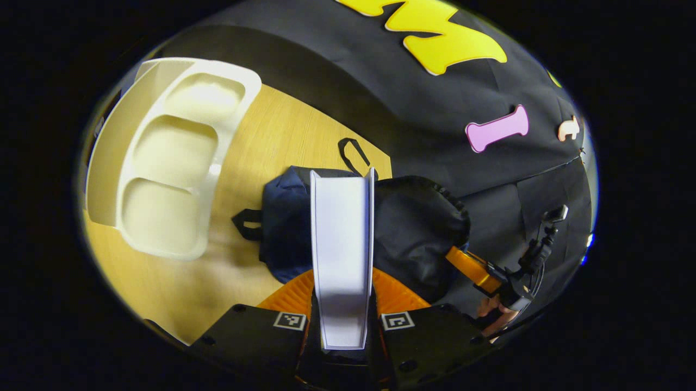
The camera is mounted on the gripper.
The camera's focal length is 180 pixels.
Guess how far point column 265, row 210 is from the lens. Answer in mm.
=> Close to 290 mm.
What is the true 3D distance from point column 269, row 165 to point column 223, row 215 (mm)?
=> Somewhere around 152 mm.
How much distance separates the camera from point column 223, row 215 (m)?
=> Somewhere near 0.254 m.
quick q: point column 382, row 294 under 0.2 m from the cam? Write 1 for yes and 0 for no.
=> 1
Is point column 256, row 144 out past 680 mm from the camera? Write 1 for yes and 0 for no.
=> 0
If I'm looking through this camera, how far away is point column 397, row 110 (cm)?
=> It's about 40.7 cm away.
